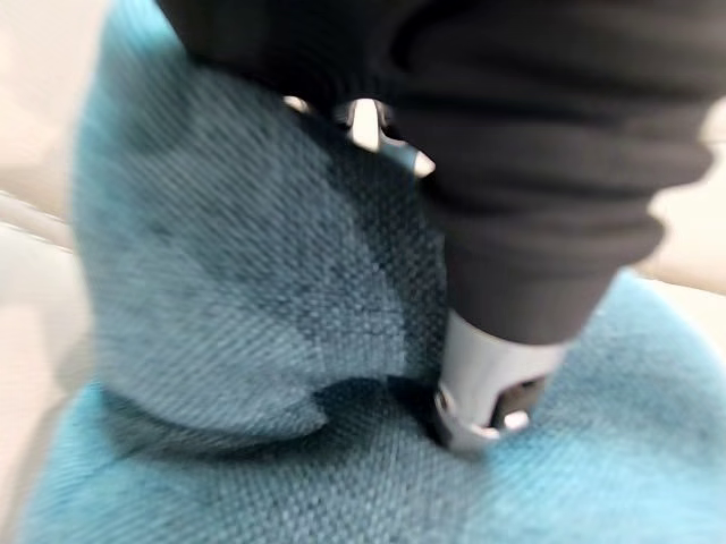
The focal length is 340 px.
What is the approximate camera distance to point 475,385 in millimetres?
77

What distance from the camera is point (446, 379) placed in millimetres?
83

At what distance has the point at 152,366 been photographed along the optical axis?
80mm

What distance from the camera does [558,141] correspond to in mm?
50

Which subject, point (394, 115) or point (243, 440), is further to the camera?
point (243, 440)

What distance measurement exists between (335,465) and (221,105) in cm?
8.2

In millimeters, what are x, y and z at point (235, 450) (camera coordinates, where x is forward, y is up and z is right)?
(84, -41, -34)

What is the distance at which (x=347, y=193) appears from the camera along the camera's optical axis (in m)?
0.074

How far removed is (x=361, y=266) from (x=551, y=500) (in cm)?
7.5

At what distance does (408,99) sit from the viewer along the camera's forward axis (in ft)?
0.194

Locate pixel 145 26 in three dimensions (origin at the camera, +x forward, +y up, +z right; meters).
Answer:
(0.064, 0.048, -0.043)

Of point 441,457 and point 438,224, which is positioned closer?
point 438,224

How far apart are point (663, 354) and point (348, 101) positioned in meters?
0.112

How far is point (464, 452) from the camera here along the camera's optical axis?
8.9 centimetres

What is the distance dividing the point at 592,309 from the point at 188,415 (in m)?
0.093

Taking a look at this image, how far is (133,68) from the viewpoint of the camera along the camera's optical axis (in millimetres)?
66

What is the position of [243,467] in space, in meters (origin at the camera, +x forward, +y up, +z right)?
(0.080, -0.043, -0.030)

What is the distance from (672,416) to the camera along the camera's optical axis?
98 mm

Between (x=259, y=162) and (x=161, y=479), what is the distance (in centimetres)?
7.4

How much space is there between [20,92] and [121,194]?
0.215 ft
